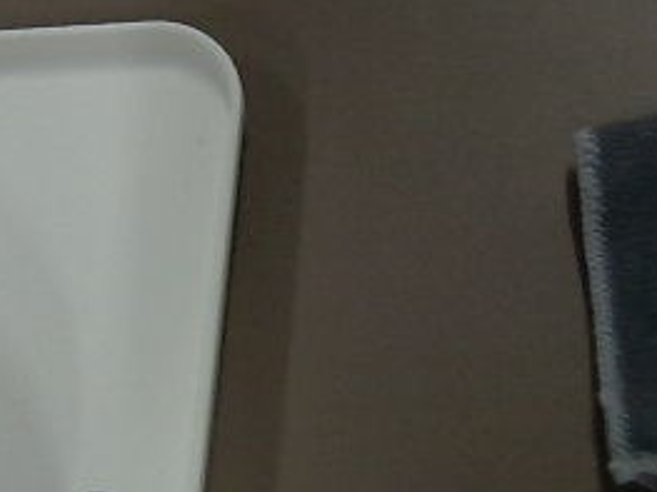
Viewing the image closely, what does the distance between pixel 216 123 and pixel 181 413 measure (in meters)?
0.096

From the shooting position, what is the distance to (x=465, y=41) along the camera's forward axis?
37.3cm

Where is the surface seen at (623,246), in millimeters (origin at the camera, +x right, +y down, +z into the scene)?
(85, 0, 328)

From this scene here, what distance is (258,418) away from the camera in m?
0.352

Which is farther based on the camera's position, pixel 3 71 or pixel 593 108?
pixel 3 71

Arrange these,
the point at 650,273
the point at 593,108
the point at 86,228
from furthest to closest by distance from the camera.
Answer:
the point at 86,228 → the point at 593,108 → the point at 650,273

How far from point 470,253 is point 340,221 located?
0.142ft

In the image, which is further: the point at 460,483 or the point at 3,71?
the point at 3,71

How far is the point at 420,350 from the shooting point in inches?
13.59

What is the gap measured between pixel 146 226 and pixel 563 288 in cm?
13.6

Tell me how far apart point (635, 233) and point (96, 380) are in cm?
17.2

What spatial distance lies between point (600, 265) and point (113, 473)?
0.159 metres

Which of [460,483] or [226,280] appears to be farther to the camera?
[226,280]

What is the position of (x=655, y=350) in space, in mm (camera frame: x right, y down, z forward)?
(92, 29, 316)

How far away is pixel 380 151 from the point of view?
14.52 inches

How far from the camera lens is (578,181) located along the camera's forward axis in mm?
348

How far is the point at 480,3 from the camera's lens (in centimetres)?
37.6

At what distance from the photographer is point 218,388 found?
0.357 m

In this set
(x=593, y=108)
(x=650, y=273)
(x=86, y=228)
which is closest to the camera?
(x=650, y=273)

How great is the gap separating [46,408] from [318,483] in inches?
3.60

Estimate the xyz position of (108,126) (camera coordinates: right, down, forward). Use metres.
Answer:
(-0.073, -0.040, 0.395)

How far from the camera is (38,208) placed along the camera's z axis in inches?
15.44

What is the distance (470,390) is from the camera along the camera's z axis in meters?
0.337
